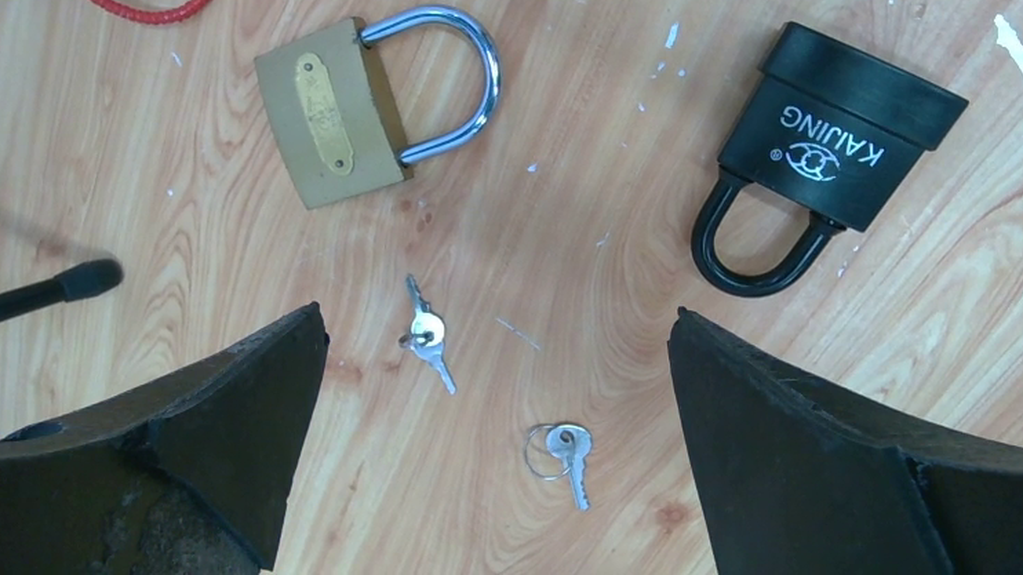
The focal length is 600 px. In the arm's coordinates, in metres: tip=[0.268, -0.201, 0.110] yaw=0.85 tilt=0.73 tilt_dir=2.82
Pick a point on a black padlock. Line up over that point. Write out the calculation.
Black padlock: pixel (843, 119)
Where the gripper would land: (577, 241)
Gap right in the picture ≈ 0.085 m
Gap up in the picture ≈ 0.050 m
Picture right, in the arm's axes = (cos(yaw), sin(yaw)) = (cos(0.85), sin(0.85)) = (0.660, 0.751)
Picture up, in the arm's axes = (-sin(yaw), cos(yaw)) = (-0.751, 0.660)
Move = gap right × picture right + gap up × picture up = 0.085 × (0.660, 0.751) + 0.050 × (-0.751, 0.660) = (0.019, 0.097) m
Target = tip + move = (0.268, -0.201) + (0.019, 0.097) = (0.287, -0.104) m
Distance to move = √(0.019² + 0.097²) = 0.099 m
Lined up before the move (within 0.02 m)? 0.099 ≥ 0.02, so no
